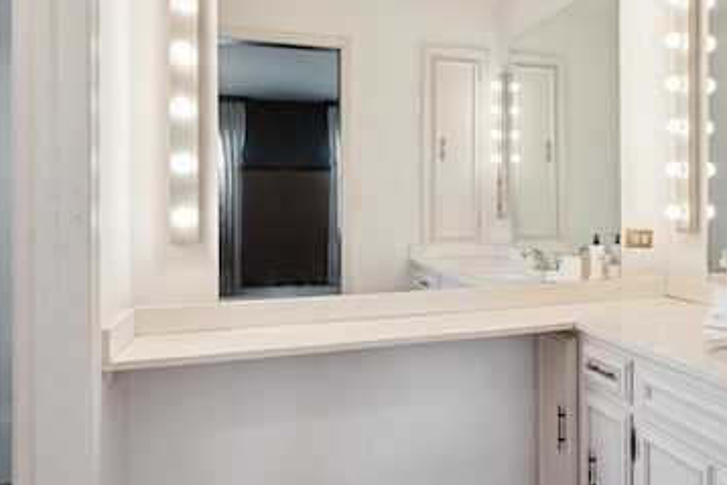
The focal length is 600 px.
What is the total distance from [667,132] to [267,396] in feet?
5.86

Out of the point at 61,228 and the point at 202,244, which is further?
the point at 202,244

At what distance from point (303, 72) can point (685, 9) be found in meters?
1.47

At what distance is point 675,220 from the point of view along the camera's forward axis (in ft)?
7.35

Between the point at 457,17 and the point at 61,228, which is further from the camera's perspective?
the point at 457,17

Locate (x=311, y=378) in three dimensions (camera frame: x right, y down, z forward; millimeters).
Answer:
(-154, 440, 2087)

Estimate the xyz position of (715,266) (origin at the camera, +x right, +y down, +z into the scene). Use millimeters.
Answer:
(1304, 94, 2078)

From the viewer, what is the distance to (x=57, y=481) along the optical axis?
160 centimetres

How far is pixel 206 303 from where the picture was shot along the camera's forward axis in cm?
200

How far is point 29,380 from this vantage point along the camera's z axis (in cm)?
157

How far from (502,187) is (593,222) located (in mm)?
422

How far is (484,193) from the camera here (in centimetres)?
219

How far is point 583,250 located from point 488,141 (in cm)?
59

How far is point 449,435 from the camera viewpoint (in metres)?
2.19

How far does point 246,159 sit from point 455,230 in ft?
2.49

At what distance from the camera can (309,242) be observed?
207 centimetres

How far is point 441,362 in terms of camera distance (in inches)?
85.3

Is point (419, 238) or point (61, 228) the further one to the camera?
point (419, 238)

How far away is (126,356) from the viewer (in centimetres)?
171

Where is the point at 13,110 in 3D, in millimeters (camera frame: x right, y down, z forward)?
(-794, -313, 1523)

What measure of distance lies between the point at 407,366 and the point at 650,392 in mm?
830
